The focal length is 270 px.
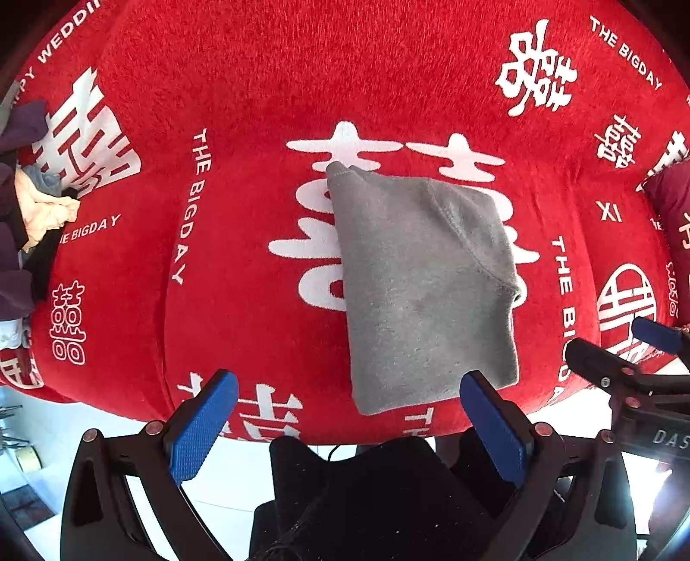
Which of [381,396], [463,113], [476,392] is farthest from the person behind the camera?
[463,113]

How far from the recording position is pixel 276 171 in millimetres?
382

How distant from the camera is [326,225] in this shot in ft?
1.15

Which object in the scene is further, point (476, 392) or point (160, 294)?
point (160, 294)

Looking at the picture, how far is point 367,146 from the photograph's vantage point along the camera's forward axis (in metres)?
0.39

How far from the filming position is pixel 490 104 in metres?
0.32

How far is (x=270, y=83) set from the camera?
29.6cm

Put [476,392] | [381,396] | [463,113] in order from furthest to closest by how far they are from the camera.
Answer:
[463,113] → [381,396] → [476,392]

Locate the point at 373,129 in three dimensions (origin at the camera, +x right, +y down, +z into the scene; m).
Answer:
(0.044, -0.271, 0.382)

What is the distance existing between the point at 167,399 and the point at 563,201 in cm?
81.5

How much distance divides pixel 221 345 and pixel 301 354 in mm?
115

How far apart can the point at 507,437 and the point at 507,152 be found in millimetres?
521

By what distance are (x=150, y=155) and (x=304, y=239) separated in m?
0.41

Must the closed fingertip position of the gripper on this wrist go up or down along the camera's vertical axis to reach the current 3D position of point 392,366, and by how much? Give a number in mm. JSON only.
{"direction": "down", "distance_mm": 40}

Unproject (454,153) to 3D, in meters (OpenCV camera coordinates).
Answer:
(0.184, -0.239, 0.386)

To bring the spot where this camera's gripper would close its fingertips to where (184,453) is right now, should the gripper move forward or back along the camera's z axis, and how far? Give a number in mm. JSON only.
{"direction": "back", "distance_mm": 64}

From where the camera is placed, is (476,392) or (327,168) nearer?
(476,392)

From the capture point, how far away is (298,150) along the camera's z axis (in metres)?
0.39

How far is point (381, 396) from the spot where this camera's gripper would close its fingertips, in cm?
15.9

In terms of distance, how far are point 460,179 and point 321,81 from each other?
262 mm

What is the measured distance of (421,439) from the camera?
1.115ft

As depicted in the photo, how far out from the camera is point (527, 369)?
322mm

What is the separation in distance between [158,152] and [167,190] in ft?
0.31

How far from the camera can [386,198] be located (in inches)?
12.08

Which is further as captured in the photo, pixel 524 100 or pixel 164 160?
pixel 164 160

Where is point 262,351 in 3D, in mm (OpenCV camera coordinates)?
(-108, 75, 328)

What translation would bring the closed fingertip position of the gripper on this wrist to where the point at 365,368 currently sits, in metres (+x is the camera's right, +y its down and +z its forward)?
(0.020, 0.043, 0.142)
